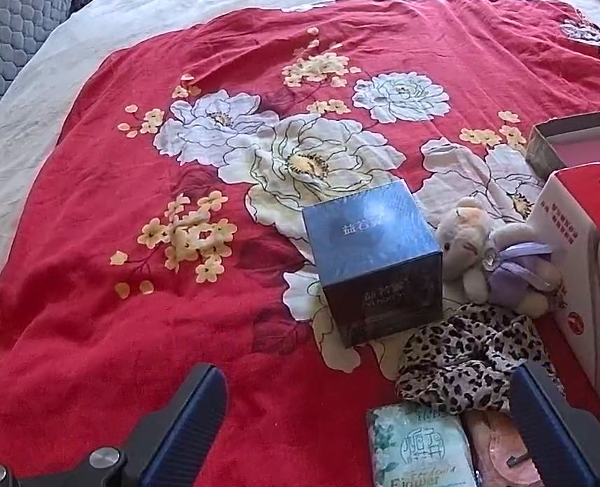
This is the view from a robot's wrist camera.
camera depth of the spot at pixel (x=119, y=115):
49.8 centimeters
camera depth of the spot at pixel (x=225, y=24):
59.3 centimeters
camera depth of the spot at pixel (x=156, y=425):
8.9 centimeters
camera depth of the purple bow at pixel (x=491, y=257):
26.8 centimeters
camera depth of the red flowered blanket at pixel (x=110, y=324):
31.9 centimeters
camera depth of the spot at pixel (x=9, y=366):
28.5 centimeters
